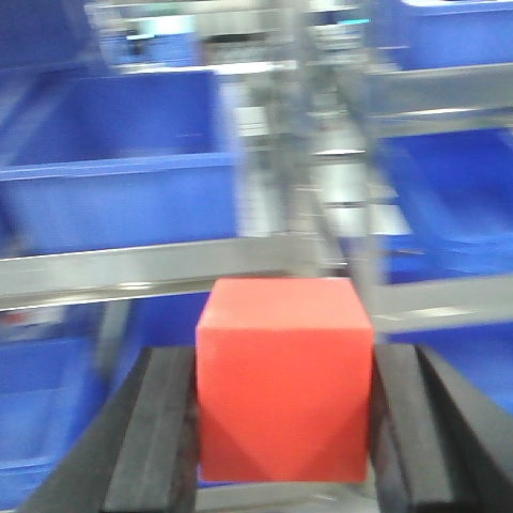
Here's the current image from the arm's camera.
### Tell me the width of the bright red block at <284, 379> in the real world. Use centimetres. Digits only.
3.4

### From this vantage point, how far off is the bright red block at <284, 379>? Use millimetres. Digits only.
102

